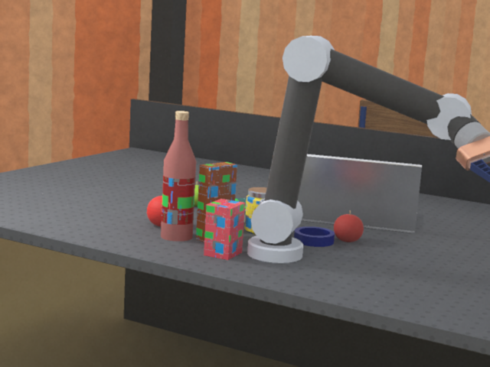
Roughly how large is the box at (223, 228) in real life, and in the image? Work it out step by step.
Real size: about 13.1 cm
Edges: (222, 258), (225, 199)
Apparent size = sqrt((225 - 222)^2 + (258 - 199)^2) = 59 px
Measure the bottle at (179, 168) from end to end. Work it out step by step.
Real size: about 30.3 cm
Edges: (176, 241), (182, 112)
Apparent size = sqrt((182 - 176)^2 + (241 - 112)^2) = 129 px
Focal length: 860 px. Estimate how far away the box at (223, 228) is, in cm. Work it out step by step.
Depth = focal length * real size / apparent size = 860 * 13.1 / 59 = 190.9 cm
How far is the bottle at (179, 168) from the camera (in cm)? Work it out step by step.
Depth = focal length * real size / apparent size = 860 * 30.3 / 129 = 202.0 cm
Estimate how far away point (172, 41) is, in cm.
478.1
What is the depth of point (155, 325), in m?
3.310
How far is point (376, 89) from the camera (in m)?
1.846
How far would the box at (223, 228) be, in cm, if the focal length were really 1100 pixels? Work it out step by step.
Depth = focal length * real size / apparent size = 1100 * 13.1 / 59 = 244.2 cm
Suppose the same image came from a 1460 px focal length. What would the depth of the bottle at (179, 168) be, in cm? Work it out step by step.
Depth = focal length * real size / apparent size = 1460 * 30.3 / 129 = 342.9 cm
